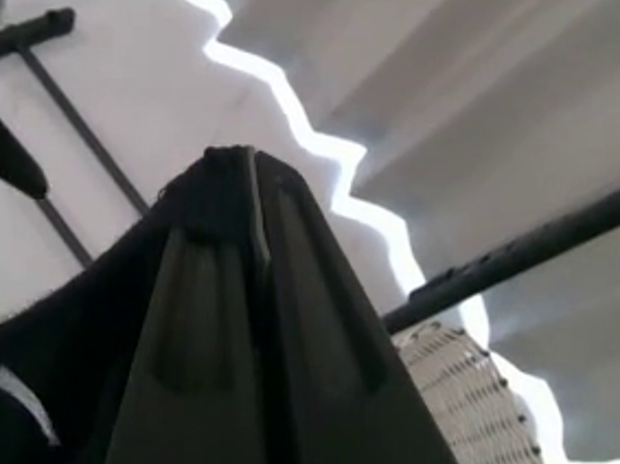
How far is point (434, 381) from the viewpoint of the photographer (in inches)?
34.44

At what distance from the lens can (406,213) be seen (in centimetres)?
144.4

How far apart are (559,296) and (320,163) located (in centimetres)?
48.9

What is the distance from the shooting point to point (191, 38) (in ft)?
4.453

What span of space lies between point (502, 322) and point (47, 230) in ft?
2.923

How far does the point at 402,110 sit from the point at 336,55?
16.5 cm

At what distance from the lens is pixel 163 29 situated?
1.330 metres

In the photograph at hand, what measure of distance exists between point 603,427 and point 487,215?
1.507 feet

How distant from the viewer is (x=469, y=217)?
4.536 ft

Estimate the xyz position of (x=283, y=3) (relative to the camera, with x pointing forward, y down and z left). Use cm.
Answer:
(135.6, -44.3, 5.4)

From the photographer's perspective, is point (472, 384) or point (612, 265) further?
point (612, 265)

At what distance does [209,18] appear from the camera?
1397 millimetres

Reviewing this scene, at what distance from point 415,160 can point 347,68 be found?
216mm

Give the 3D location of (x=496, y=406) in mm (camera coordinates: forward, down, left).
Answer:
(824, 187, -195)

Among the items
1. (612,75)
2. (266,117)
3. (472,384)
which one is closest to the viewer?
(472,384)

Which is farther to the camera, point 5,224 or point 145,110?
point 145,110

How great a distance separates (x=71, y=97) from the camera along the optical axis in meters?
1.177

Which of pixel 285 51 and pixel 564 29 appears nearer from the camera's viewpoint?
pixel 564 29

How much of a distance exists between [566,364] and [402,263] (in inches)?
13.98

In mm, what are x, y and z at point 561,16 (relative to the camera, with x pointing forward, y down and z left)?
(1113, -323, -366)

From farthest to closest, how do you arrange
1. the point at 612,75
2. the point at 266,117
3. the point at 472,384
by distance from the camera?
the point at 266,117, the point at 612,75, the point at 472,384

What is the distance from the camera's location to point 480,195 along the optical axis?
1.345m

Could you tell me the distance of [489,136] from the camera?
1.280 metres
